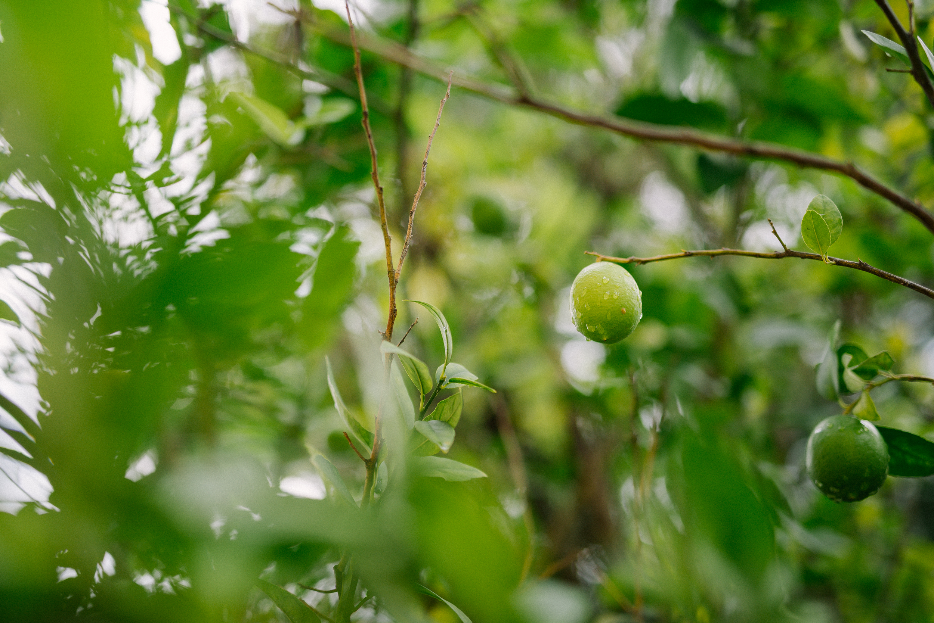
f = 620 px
**Which is farther out, the point at x=125, y=522 or the green lime located at x=847, y=458? Reply in plain English.**
The green lime located at x=847, y=458 is farther.

**I want to know how far the green leaf located at x=346, y=411 is from the camera. Reply in plain English.**
Close to 307 mm.

**How far is the thin twig located at x=423, y=178 from me, looking through this camera? Reply in plain English.**
Maybe 325 mm.

**Is it more than 160 mm from the camera to the point at x=28, y=56? Return a boolean.**
True

**How far does the point at x=79, y=509 lie from the point of view of this shot? Reply in plain English.**
I'd estimate 279 mm.

